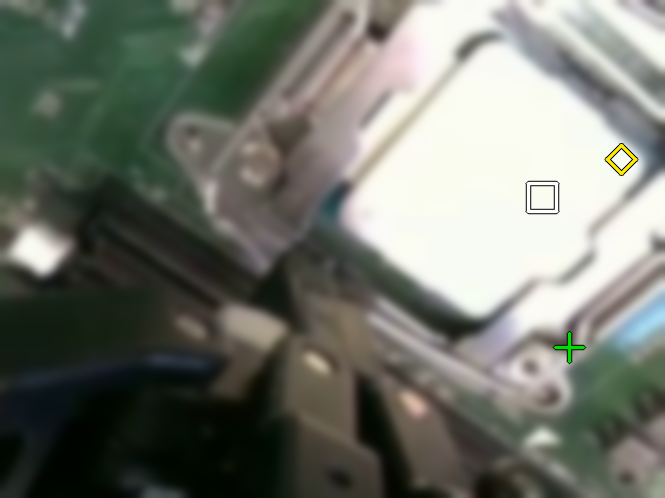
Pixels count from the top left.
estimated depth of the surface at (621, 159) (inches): 6.1
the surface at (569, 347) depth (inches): 6.9
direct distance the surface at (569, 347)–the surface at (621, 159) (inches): 1.6
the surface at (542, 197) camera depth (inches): 6.2
